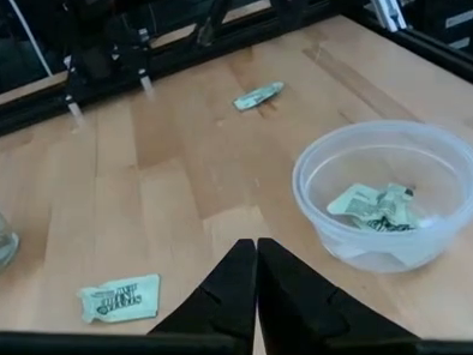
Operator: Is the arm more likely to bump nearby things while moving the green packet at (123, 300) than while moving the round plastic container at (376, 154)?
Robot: no
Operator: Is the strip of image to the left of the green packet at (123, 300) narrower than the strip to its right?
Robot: yes
